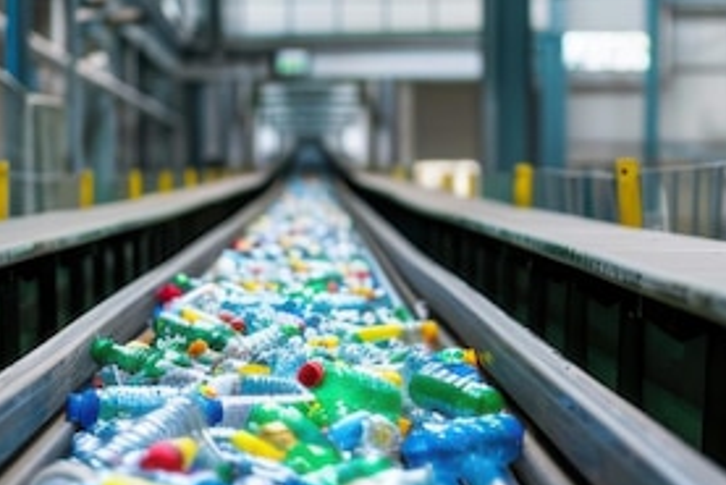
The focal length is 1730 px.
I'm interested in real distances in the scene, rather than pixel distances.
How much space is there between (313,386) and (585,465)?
1394mm

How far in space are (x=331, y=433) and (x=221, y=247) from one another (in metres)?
7.38

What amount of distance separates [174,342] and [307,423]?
5.79ft

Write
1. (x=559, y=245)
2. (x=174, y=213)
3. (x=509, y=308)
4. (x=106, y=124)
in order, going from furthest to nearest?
1. (x=106, y=124)
2. (x=174, y=213)
3. (x=509, y=308)
4. (x=559, y=245)

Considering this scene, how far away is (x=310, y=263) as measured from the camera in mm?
10119

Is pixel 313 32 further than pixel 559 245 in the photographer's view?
Yes

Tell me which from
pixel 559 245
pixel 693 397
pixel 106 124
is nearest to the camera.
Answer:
pixel 693 397

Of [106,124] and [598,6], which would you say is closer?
[106,124]

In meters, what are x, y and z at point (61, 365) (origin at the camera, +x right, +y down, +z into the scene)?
(-0.71, 0.29, 4.05)

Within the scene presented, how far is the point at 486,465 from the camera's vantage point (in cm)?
335

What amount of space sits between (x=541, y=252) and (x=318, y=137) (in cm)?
5372

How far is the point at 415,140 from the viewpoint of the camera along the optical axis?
43019 mm

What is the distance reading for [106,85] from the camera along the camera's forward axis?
79.6 ft

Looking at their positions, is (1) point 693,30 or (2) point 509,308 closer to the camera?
(2) point 509,308

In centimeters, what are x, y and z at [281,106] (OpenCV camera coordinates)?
(-254, -423, 5396)

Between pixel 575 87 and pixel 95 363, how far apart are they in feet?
84.4

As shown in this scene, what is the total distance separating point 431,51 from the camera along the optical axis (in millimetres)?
37718

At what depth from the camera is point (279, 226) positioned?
15609 mm

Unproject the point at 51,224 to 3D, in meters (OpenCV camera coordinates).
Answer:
(-1.45, -0.09, 8.01)

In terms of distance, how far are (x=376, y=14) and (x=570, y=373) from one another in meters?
36.3

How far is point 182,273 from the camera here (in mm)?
8090

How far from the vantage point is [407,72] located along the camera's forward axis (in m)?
37.7

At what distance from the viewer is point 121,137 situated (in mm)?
29331
